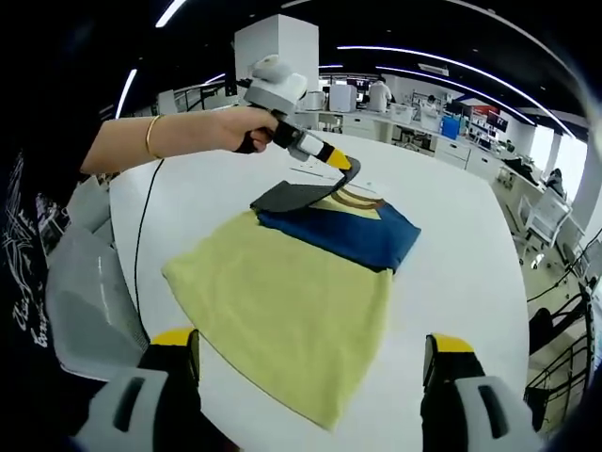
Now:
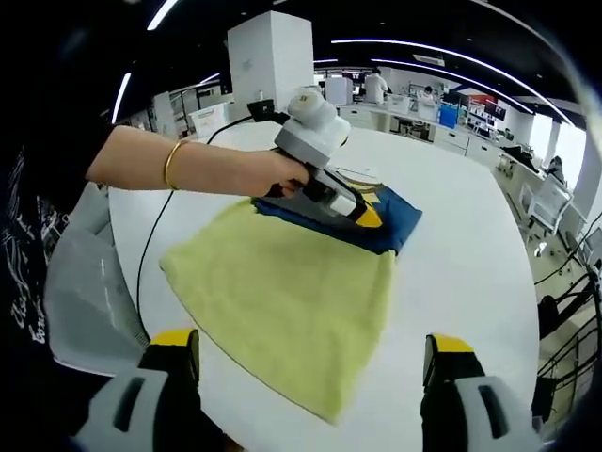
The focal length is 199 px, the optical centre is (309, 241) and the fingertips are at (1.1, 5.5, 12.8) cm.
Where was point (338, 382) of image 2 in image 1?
[335, 392]
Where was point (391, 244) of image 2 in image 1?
[389, 262]
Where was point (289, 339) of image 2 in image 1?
[289, 350]
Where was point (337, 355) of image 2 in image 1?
[335, 367]
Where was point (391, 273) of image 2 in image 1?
[389, 291]
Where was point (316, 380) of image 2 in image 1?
[314, 390]
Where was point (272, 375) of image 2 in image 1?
[271, 383]
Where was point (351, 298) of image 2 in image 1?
[349, 315]
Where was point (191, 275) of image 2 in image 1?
[193, 284]
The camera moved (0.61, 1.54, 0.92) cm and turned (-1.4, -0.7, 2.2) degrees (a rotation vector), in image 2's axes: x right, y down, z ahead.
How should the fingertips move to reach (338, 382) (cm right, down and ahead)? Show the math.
Same point in image 1: (335, 392)
Lens distortion: too large to triangulate
Estimated depth: about 16.1 cm
Right of the camera: about 2.9 cm
Down from the camera: about 14.0 cm
From the fingertips = (right, down, depth) - fingertips = (2.9, 14.0, 16.1) - (1.1, 5.5, 12.8) = (1.8, 8.5, 3.3) cm
Between the fingers? no
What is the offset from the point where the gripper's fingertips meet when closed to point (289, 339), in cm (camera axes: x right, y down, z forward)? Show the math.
Same point in image 1: (289, 350)
Lens distortion: too large to triangulate
Estimated depth: about 20.1 cm
Right of the camera: about -2.2 cm
Down from the camera: about 10.8 cm
From the fingertips = (right, down, depth) - fingertips = (-2.2, 10.8, 20.1) - (1.1, 5.5, 12.8) = (-3.3, 5.3, 7.3) cm
Between the fingers? no
